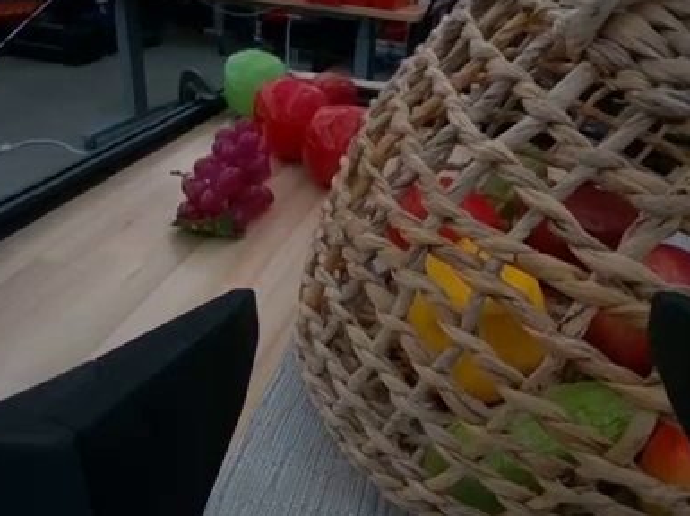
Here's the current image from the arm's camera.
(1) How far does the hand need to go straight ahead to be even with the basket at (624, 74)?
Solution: Measured along the approach axis, the fingertips are short of the basket at (624, 74) by 53 mm.
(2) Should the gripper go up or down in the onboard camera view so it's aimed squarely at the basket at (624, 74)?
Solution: In the wrist camera frame, the gripper points at the basket at (624, 74) by going up.
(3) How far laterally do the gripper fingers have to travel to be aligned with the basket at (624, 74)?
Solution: The left/right gap between the gripper fingers and the basket at (624, 74) measures 43 mm right.
